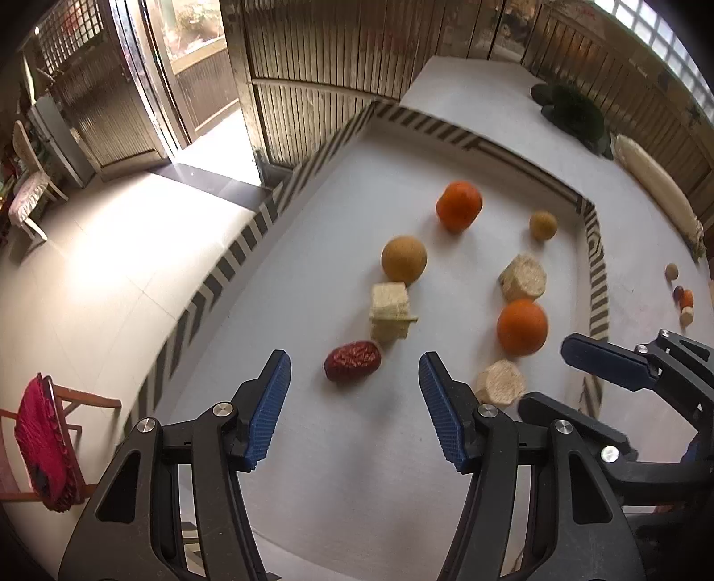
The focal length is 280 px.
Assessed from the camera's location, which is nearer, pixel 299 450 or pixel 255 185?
pixel 299 450

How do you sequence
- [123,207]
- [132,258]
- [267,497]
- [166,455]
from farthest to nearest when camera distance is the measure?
[123,207], [132,258], [267,497], [166,455]

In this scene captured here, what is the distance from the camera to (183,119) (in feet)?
4.100

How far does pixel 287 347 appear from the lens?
14.5cm

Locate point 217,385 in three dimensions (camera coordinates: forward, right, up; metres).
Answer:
(0.133, -0.075, -0.052)

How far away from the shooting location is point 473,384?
0.458 ft

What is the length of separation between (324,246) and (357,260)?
2.3 cm

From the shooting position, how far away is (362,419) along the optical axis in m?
0.131

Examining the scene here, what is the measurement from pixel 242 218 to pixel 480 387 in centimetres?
125.3

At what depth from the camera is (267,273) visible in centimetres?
16.2

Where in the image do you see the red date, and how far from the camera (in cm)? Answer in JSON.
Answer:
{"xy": [352, 361], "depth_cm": 12.9}

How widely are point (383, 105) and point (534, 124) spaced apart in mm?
261

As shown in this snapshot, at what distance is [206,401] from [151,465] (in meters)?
0.087

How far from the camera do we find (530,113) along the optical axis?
296 millimetres

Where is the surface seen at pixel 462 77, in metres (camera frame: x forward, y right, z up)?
(0.328, 0.183, 0.356)

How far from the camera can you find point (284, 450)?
12.2 cm

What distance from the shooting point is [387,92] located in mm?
624

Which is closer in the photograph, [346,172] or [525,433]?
[525,433]
